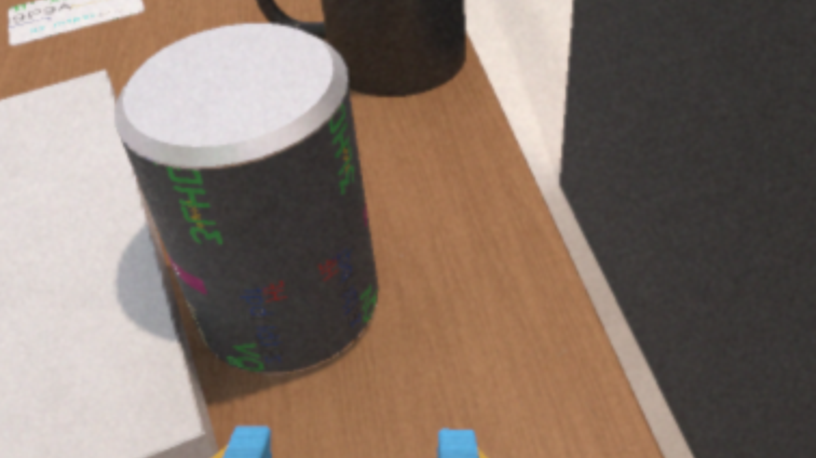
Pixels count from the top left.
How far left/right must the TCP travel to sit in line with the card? Left 8.3 inches
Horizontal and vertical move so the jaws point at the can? Left 1.3 inches and up 1.5 inches
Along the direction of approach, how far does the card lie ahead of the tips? 14.8 inches
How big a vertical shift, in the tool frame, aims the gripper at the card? Up 3.8 inches
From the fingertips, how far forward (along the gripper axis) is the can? 2.9 inches
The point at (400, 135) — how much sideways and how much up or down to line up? Right 0.3 inches and up 1.3 inches
